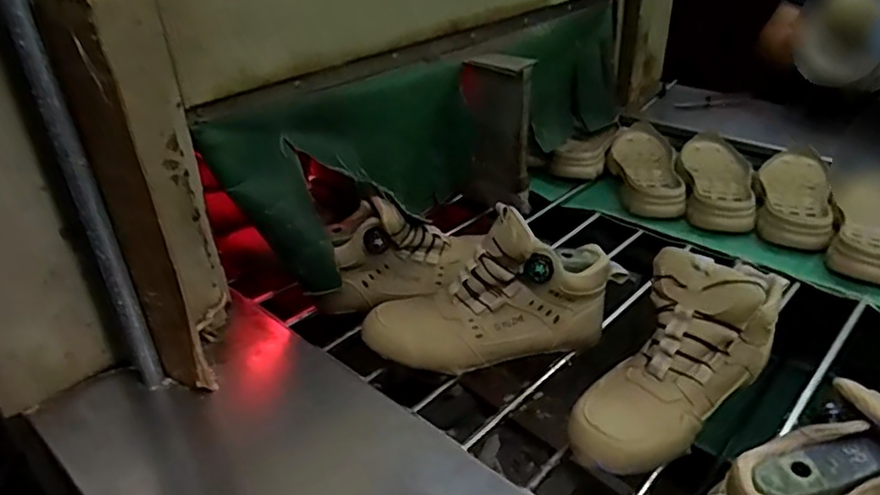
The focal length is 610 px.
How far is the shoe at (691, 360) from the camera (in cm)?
55.3
